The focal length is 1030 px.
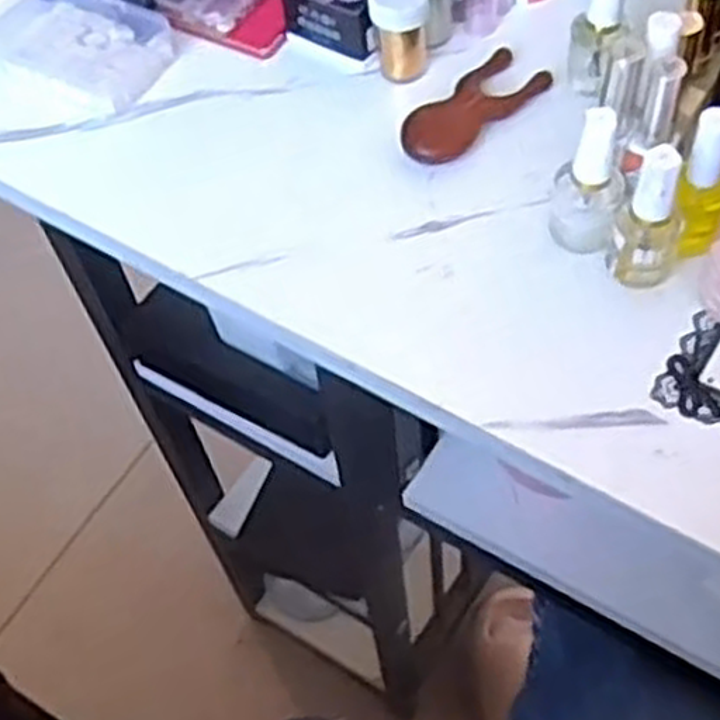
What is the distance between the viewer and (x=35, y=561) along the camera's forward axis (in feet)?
4.104

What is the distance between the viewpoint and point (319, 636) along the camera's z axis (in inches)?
42.76

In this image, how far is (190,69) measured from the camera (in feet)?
1.872

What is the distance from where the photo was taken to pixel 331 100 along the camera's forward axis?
55.4 cm

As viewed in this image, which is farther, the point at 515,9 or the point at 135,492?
the point at 135,492

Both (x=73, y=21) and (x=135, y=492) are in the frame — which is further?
(x=135, y=492)

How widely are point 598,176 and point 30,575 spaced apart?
98.7cm

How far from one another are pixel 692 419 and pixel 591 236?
101 mm

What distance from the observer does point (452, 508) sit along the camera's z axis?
0.604 meters

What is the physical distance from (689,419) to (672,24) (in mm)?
170

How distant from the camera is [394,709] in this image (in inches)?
43.04

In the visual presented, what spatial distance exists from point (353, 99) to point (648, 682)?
0.360m

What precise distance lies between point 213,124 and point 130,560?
2.771 ft

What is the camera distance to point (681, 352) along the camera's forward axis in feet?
1.482

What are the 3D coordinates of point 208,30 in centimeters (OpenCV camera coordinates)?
(-8.2, -18.0, 57.5)

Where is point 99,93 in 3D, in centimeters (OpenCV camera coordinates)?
(-13.7, -14.1, 56.1)

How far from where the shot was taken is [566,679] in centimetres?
58.8

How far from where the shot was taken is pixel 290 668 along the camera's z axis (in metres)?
1.139

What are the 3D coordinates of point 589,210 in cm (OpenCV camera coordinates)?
(10.7, -6.9, 47.3)

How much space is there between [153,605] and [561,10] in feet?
3.076
